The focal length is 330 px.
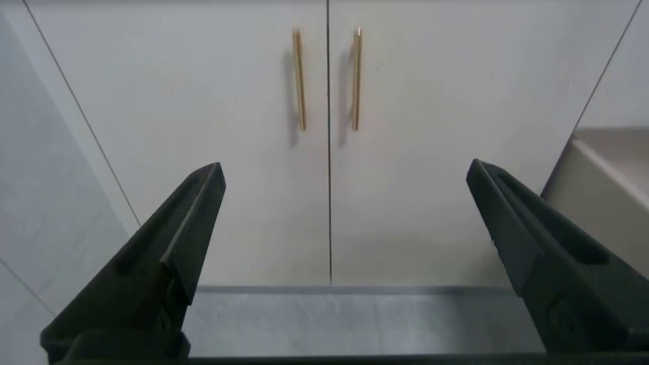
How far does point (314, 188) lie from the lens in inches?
24.32

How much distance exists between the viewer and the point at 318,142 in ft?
1.820

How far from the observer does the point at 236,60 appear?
1.540 feet

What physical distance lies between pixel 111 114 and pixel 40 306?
319 mm

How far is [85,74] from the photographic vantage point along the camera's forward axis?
48.9cm

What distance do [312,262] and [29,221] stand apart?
0.510 m

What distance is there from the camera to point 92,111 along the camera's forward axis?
527mm

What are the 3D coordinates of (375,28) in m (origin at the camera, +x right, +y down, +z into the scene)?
(0.069, -0.212, 0.439)

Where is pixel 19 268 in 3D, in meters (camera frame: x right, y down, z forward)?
(-0.441, 0.117, 0.472)

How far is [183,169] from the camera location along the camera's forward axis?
23.48 inches

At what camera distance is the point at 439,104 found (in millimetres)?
508

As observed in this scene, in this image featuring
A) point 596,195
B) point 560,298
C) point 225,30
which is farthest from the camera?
point 596,195

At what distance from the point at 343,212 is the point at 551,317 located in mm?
576

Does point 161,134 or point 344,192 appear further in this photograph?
point 344,192

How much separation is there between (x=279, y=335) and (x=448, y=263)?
1.474ft

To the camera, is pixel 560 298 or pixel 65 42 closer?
pixel 560 298

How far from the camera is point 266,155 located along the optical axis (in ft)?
1.879

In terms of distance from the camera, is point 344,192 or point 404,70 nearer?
point 404,70

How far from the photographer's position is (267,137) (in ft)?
1.806

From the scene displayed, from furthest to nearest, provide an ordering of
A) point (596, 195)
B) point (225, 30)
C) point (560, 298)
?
point (596, 195) > point (225, 30) > point (560, 298)

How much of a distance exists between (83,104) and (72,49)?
89 mm

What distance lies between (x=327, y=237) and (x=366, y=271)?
0.482 feet

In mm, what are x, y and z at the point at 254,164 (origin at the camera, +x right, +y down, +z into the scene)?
(-124, -40, 586)
